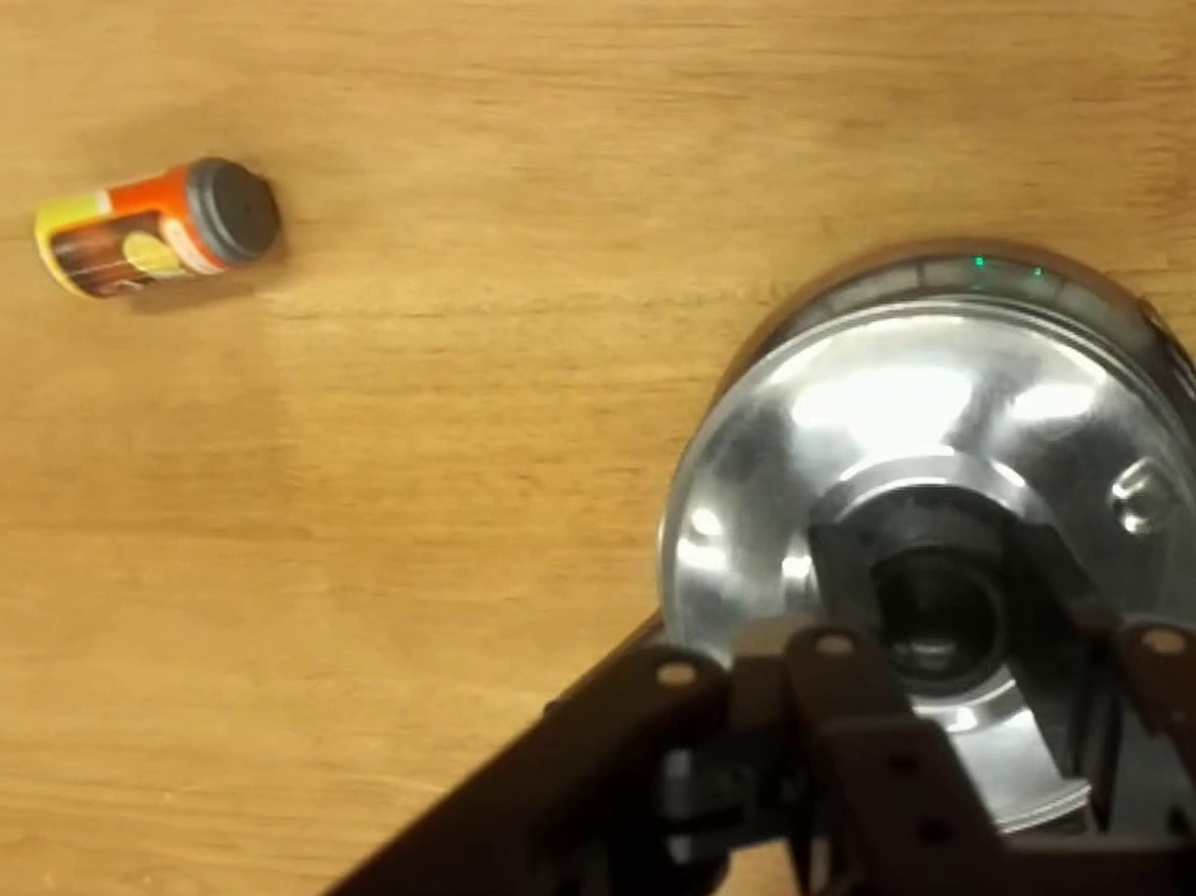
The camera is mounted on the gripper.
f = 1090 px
Which is the more faraway one, the small orange-labelled cylinder at [159, 231] or the kettle at [987, 279]?
[a] the kettle
[b] the small orange-labelled cylinder
-> b
